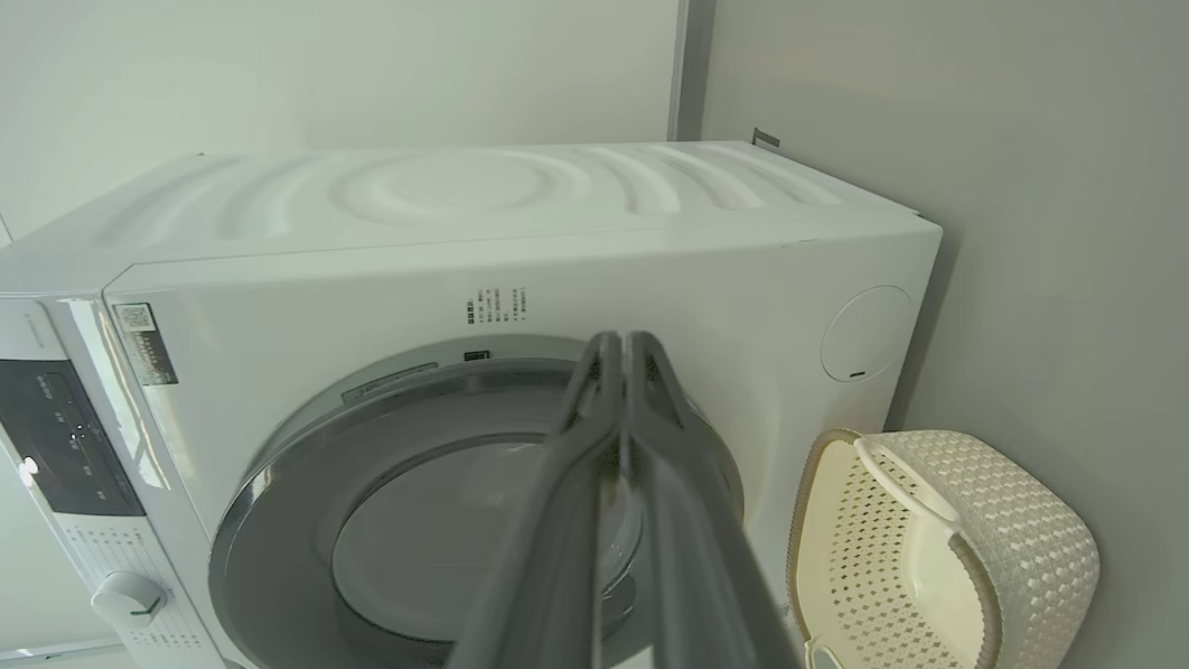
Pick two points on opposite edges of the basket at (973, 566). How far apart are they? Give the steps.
Physical size ≈ 26.7 cm
Edge pixels: (788, 566), (1097, 566)
Size in the image = 1097 − 788 = 309 px
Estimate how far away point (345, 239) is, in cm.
41.2
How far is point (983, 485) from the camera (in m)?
0.416
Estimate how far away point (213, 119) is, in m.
0.781
